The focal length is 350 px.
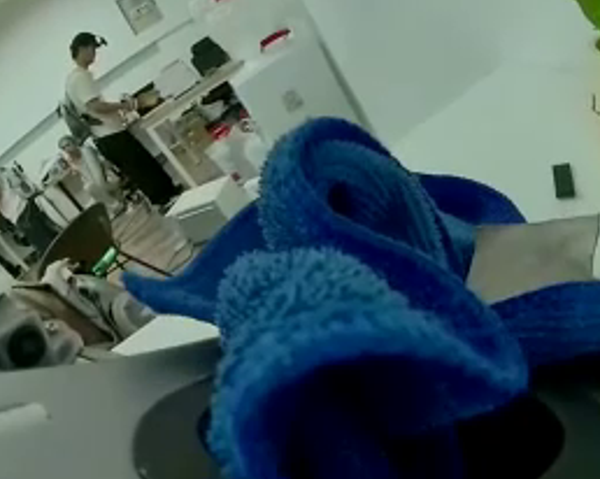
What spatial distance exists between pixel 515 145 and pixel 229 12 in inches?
35.96

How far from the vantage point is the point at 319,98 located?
98.2 cm

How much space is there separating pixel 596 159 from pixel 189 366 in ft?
0.911

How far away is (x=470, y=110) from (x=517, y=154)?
10.8 cm

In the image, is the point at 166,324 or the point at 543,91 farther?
the point at 166,324

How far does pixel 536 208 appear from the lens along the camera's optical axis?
0.681ft

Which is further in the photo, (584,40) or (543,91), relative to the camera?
(543,91)

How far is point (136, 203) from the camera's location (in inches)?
147.66

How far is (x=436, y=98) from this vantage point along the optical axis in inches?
22.21

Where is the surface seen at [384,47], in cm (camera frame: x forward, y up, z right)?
(60.9, 37.9, 15.8)

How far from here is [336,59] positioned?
884mm

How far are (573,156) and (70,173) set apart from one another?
4235 mm

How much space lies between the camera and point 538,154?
0.768 ft

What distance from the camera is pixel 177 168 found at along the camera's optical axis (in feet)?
9.590

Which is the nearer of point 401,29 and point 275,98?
point 401,29

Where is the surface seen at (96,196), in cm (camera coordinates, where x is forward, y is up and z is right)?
(365.3, 36.1, -216.8)

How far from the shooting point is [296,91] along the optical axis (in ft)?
3.167
